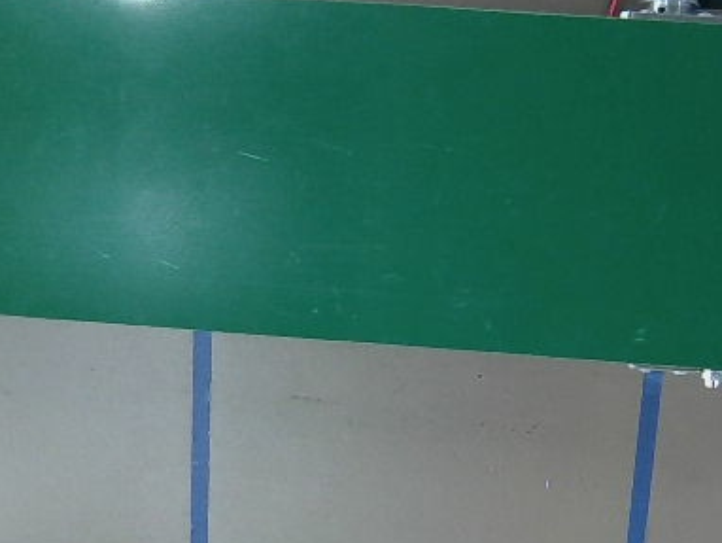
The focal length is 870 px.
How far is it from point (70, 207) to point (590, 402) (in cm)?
27.5

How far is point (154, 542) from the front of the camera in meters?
0.50

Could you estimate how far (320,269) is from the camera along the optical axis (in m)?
0.41

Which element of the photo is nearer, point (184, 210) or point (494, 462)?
point (184, 210)

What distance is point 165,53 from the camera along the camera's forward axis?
40.8 cm

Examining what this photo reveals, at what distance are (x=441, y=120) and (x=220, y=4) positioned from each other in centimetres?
10.9

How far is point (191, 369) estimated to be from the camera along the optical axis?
0.49 metres

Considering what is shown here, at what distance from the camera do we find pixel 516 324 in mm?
393

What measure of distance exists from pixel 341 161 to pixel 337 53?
0.05 meters

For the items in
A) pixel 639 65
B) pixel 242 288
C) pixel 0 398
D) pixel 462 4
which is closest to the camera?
pixel 639 65

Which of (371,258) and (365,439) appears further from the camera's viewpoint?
(365,439)

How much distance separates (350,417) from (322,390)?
0.02 metres

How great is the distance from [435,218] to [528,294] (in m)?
0.05

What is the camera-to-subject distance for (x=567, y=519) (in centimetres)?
46.4

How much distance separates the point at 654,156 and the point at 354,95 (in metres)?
0.14

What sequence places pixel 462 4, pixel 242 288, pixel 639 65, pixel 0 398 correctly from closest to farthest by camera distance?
pixel 639 65
pixel 242 288
pixel 462 4
pixel 0 398

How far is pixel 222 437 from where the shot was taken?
0.49 meters

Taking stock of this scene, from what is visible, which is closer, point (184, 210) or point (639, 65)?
point (639, 65)

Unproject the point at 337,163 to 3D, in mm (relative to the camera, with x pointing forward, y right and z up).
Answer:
(400, -10, 48)

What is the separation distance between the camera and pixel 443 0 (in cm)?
45.0

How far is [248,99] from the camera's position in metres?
0.40

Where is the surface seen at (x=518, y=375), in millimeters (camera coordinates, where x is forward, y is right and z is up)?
(461, 84, -56)

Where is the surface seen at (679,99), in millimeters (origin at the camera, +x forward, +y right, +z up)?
(373, 138, 75)
